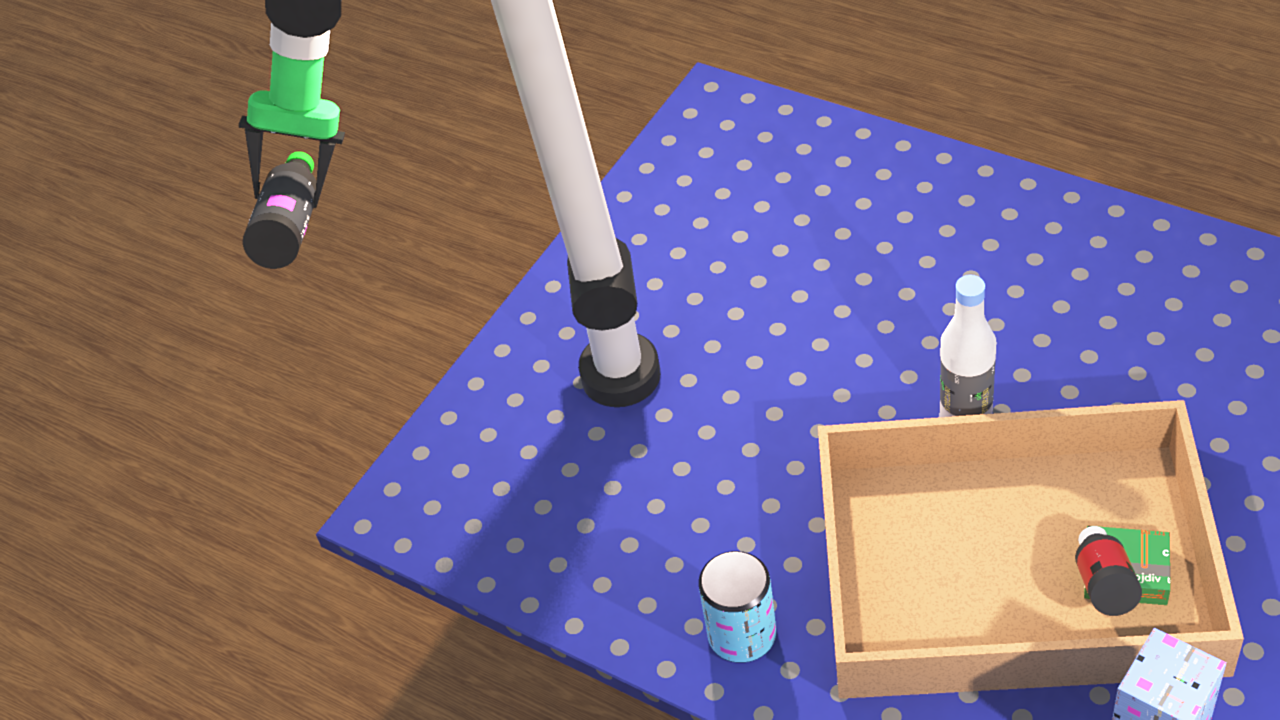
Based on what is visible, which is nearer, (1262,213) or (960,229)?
(960,229)

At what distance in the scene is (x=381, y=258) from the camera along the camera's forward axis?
3.29 meters

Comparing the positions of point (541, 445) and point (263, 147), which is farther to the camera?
point (263, 147)

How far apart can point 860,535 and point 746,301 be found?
1.245 feet

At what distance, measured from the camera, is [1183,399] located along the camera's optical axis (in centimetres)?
200.7

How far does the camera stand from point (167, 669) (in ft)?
9.06

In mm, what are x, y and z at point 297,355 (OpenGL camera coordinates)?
(-618, 8, -3156)

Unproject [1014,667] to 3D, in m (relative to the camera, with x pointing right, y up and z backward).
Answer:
(0.379, -0.311, -1.767)

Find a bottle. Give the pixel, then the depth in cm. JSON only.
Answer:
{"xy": [1107, 573], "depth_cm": 174.5}

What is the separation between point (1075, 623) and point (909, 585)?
17.8 centimetres

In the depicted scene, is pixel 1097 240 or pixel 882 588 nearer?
pixel 882 588

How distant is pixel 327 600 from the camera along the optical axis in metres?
2.81

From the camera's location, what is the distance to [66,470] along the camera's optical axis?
10.005 ft

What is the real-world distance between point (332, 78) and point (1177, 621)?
234.2 centimetres

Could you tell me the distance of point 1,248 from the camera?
343.3 cm

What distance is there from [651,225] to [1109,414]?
2.184ft

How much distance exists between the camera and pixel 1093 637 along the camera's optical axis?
182.4 centimetres

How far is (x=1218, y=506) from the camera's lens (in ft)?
6.27
